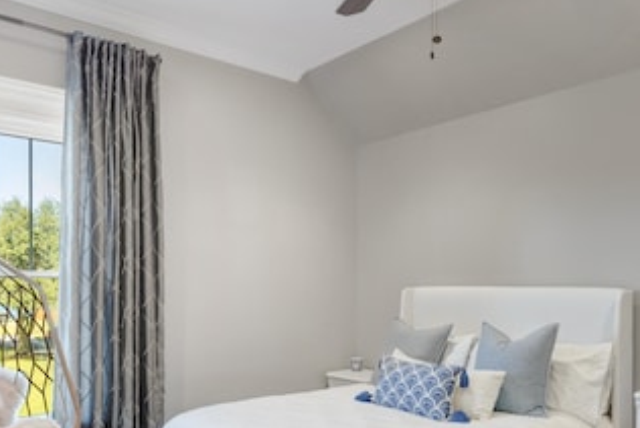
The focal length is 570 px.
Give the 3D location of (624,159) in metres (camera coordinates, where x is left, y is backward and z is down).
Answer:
(-1.76, -3.28, -0.30)

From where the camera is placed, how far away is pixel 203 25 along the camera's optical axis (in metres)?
3.82

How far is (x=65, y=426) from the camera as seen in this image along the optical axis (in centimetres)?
315

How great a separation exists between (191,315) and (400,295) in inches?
65.2

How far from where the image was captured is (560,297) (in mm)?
3274

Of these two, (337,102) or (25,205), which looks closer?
(25,205)

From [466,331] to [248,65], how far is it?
2433 millimetres

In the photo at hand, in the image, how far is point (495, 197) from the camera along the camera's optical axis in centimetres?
392

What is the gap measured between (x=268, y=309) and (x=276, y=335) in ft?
0.71

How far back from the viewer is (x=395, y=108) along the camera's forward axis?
4432mm

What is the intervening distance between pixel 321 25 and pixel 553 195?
72.2 inches

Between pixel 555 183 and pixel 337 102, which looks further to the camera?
pixel 337 102

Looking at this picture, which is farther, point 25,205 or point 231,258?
point 231,258

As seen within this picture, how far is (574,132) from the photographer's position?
3.54 m

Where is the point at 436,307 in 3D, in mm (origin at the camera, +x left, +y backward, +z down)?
(-826, -3922, 670)

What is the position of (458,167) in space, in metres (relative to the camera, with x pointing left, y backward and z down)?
(-1.02, -4.19, -0.32)

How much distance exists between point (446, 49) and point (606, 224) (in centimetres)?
147

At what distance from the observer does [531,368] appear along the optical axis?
112 inches

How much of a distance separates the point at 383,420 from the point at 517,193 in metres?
1.92

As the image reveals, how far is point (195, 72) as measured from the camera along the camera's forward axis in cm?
402

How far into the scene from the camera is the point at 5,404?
8.43 ft
